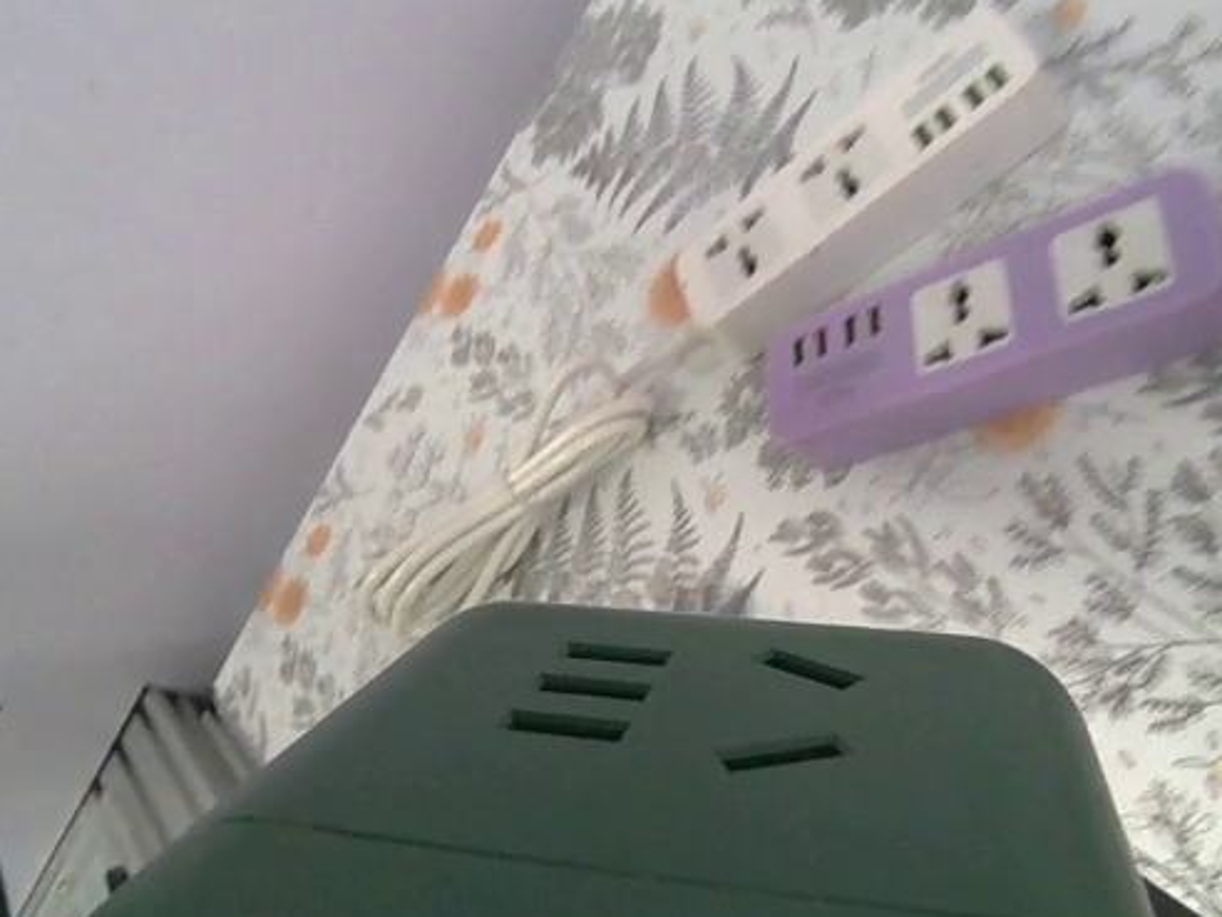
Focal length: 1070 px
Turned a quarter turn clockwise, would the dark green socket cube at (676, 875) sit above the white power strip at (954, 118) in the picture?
Yes
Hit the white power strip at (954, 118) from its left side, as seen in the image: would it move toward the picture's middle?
No
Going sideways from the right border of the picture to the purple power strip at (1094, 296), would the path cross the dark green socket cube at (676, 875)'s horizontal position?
No
